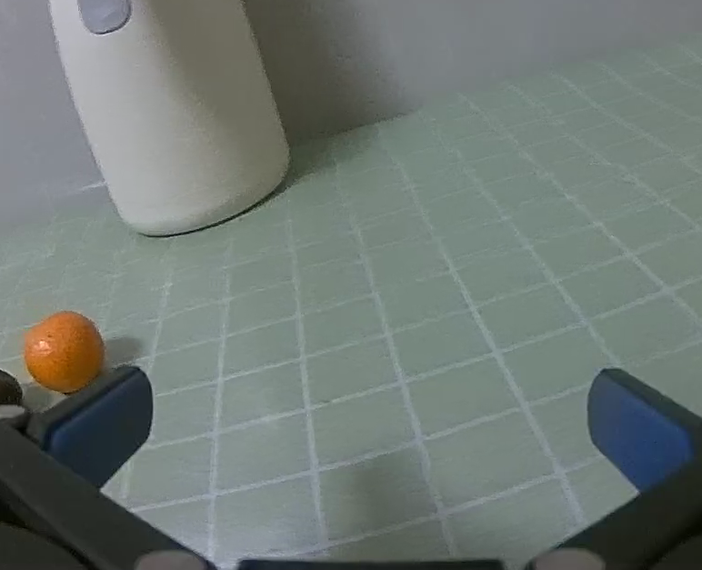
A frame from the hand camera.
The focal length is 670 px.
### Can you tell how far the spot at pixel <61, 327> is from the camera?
11.2 in

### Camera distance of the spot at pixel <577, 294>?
10.3 in

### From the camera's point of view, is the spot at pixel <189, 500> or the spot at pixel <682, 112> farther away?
the spot at pixel <682, 112>

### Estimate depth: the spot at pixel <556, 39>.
19.6 in

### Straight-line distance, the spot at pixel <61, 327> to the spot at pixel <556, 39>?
16.6 in

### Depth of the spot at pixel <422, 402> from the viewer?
9.3 in

